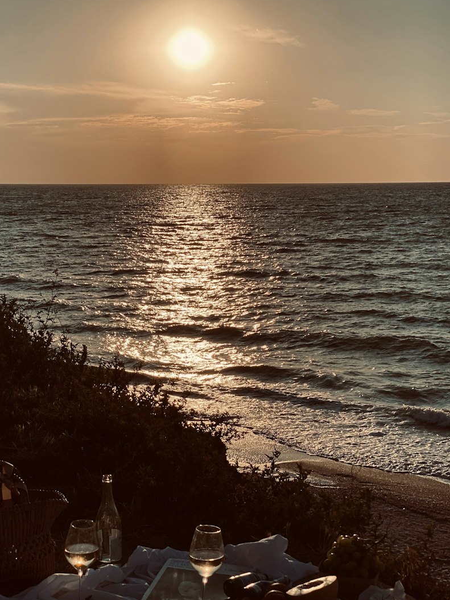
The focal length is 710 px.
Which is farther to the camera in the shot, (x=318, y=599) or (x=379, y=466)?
(x=379, y=466)

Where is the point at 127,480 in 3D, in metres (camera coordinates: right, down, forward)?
(-0.92, 1.70, 6.62)

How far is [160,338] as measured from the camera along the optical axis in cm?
1972

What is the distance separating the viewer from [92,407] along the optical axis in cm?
775

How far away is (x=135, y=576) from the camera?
4.93 metres

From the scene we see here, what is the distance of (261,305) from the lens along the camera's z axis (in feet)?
84.2

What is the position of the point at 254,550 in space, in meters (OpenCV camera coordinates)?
(0.21, 1.81, 5.05)

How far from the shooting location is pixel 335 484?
8.94m

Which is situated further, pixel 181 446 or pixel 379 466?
pixel 379 466

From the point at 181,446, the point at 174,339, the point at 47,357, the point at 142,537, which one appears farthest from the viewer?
the point at 174,339

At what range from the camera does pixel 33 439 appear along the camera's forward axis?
7.28 m

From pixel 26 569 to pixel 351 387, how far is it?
10.8 metres

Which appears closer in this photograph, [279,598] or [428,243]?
[279,598]

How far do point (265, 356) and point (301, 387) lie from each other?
3.13m

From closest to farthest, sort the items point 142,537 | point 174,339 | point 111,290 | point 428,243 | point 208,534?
point 208,534 → point 142,537 → point 174,339 → point 111,290 → point 428,243

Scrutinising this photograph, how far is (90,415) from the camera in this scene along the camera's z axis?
24.8ft

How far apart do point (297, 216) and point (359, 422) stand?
68348 mm

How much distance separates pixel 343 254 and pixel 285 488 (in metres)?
37.7

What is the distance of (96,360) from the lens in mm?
16245

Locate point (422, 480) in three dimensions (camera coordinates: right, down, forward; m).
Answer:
(2.68, 2.44, 9.62)

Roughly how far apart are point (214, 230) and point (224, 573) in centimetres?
6194

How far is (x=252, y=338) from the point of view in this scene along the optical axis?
66.0 feet

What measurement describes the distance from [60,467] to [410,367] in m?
11.4
